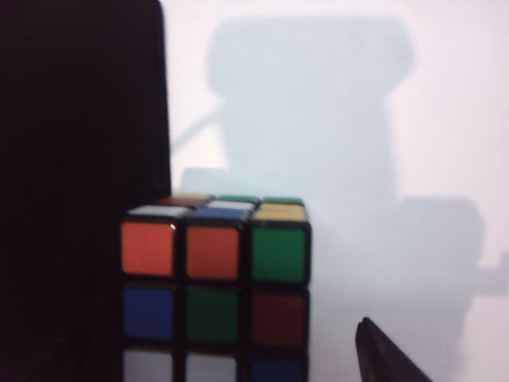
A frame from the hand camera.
| left/right shift for the cube @ (x=280, y=314) | 0.6 inches right |
| end effector to the cube @ (x=280, y=314) axial | 0.3 inches |
